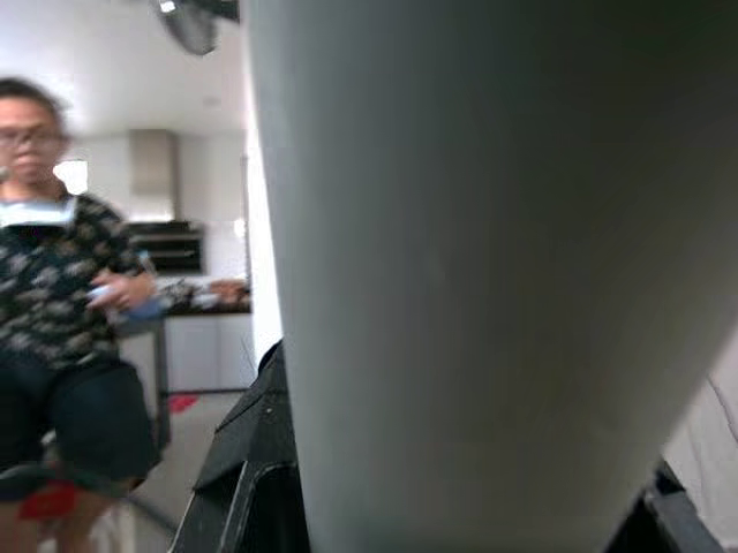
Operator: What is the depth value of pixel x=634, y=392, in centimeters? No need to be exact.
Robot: 5 cm
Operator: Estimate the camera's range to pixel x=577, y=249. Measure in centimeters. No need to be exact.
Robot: 4 cm
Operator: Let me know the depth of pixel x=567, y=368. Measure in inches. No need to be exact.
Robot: 2 in
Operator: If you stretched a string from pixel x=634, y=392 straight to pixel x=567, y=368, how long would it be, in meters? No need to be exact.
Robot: 0.01 m
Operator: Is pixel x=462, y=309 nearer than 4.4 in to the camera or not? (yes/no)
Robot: yes
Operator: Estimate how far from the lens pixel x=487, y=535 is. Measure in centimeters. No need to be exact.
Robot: 8 cm
